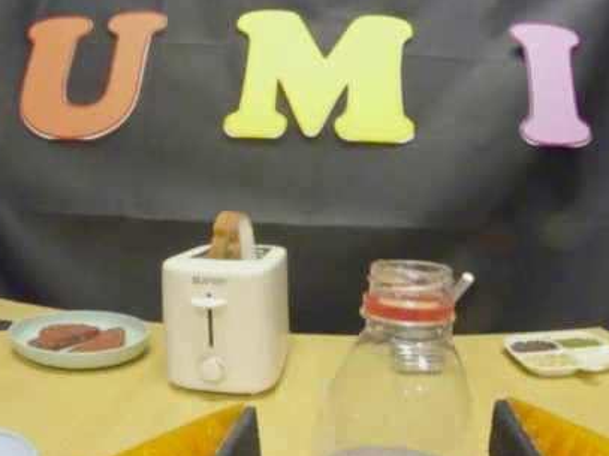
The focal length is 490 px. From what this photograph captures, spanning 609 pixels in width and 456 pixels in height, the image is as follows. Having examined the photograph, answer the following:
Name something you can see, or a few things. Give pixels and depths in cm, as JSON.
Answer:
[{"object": "upright bottle", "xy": [391, 453], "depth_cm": 14.4}]

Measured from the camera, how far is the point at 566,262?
838 mm

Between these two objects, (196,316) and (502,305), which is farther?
(502,305)

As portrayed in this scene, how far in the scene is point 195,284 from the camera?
0.492 m

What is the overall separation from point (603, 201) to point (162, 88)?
2.939ft

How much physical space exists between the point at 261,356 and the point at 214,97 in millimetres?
574

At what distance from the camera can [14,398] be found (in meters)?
0.420

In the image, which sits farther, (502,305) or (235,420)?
(502,305)

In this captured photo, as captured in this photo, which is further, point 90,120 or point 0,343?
point 90,120

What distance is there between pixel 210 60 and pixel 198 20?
11.1cm

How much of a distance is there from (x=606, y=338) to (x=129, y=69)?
102.2 centimetres

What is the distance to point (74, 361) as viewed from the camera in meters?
0.517

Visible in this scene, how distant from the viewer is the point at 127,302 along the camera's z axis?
86.2 cm

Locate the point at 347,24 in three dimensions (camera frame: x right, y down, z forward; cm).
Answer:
(7.3, -44.5, 86.2)

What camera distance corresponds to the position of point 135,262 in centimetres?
86.2

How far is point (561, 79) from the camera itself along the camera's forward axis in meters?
0.839

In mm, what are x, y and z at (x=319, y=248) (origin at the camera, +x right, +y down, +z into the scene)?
(25, 41, 844)

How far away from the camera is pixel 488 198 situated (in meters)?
0.837
